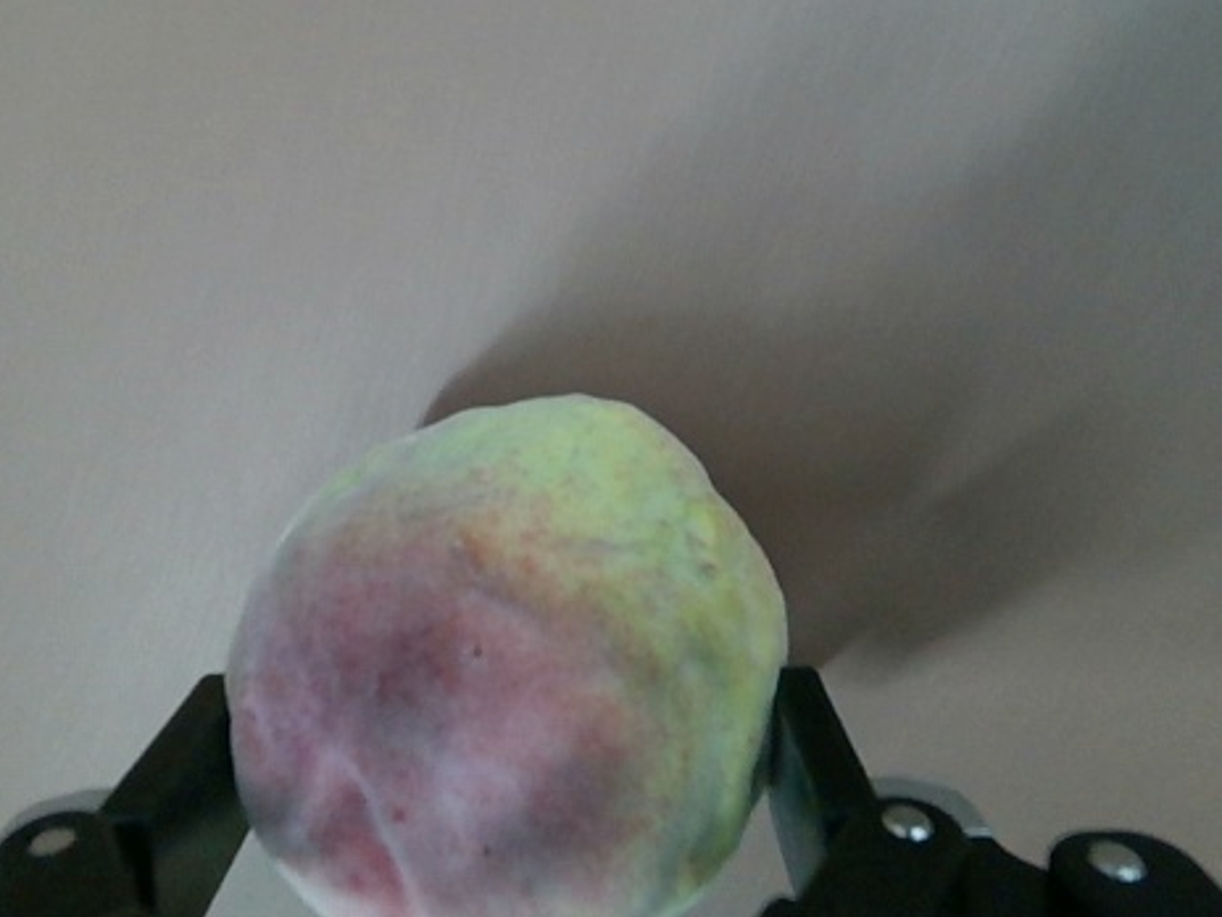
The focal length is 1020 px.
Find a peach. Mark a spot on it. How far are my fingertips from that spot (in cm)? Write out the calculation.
Where the fingertips would meet: at (510, 702), depth ≈ 16.4 cm
Peach: at (509, 644), depth ≈ 11.7 cm
Ahead = object depth − fingertip depth = 11.7 − 16.4 = -4.7 cm
Right of the fingertips ≈ 0.3 cm
Down from the fingertips ≈ -2.4 cm
Total distance = √(ahead² + right² + down²) = √((-4.7)² + 0.3² + (-2.4)²) = 5.3 cm
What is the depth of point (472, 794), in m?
0.115
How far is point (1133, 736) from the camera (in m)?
0.160
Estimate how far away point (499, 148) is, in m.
0.167
